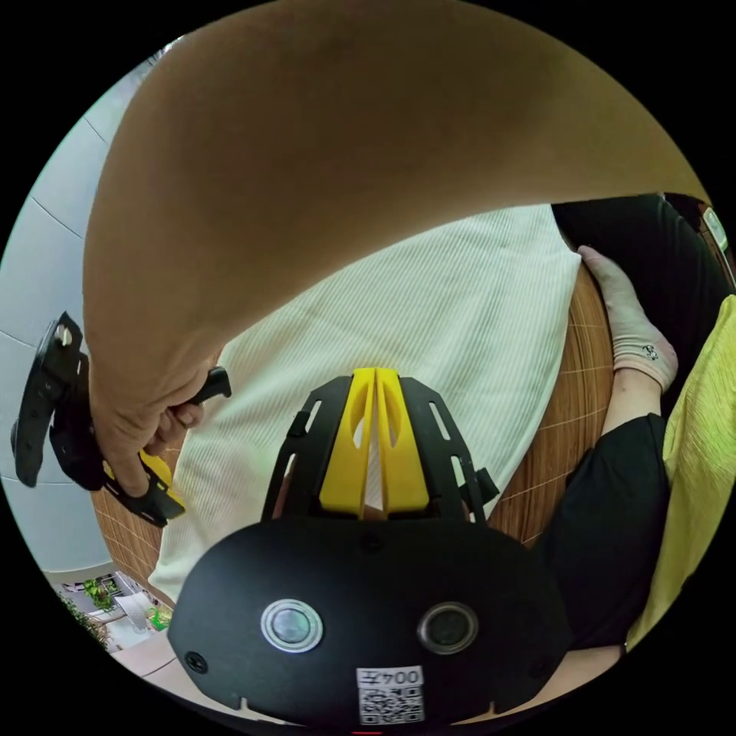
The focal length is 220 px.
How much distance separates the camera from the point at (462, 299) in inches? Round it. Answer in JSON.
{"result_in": 9}

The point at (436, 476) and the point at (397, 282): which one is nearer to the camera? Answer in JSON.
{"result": "point at (436, 476)"}

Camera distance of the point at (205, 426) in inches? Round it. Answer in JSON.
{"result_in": 8}

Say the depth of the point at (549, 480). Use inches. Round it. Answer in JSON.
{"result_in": 8}

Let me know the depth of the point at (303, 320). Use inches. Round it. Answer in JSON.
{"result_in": 9}

